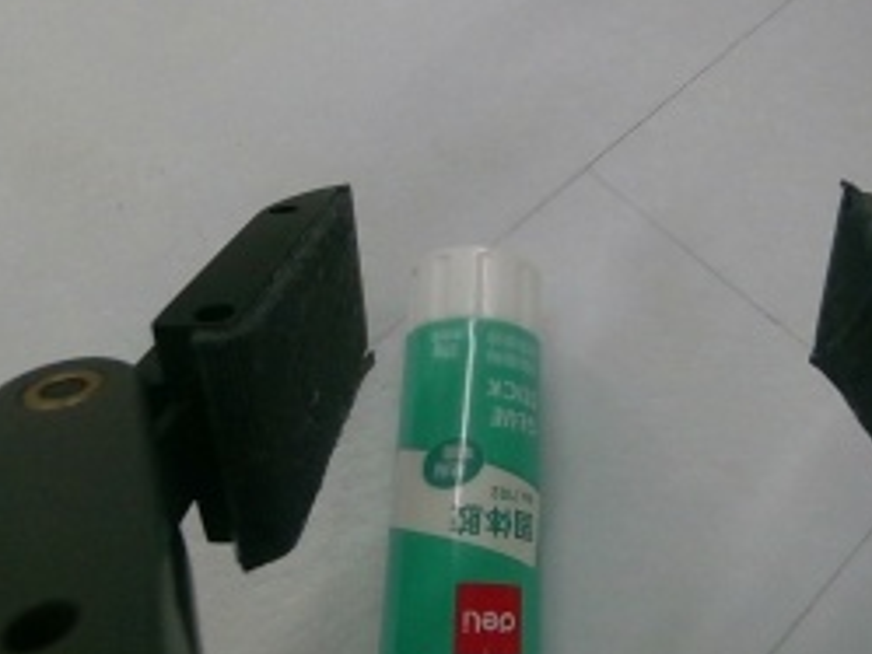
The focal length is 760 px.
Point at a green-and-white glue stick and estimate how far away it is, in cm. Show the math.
Position in the image: (467, 487)
Endpoints: (397, 491), (537, 491)
Size in the image = 537 - 397 = 140 px
True size ≈ 2.2 cm
Distance from the camera = focal length × true size / size in the image = 760 × 2.2 / 140 = 11.9 cm
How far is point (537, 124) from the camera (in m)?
0.178
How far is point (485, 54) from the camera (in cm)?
18.9
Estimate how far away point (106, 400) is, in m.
0.073
